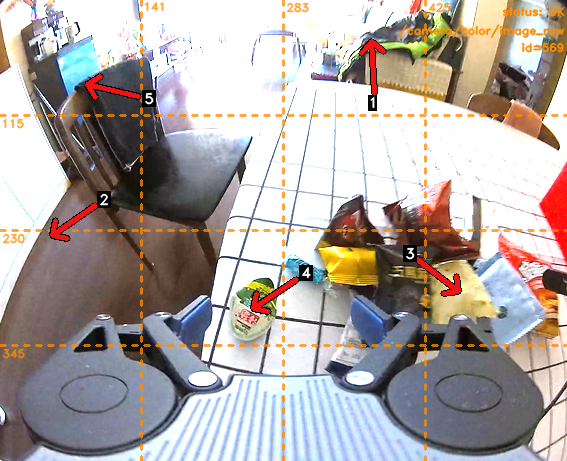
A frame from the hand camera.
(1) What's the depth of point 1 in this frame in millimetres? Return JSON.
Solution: {"result_mm": 1407}
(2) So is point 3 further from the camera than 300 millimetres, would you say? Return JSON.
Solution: {"result": false}
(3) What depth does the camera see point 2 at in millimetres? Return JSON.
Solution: {"result_mm": 1117}
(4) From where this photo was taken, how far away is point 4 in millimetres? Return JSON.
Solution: {"result_mm": 178}
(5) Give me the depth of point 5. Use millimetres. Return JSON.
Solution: {"result_mm": 529}
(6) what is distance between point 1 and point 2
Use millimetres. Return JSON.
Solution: {"result_mm": 2335}
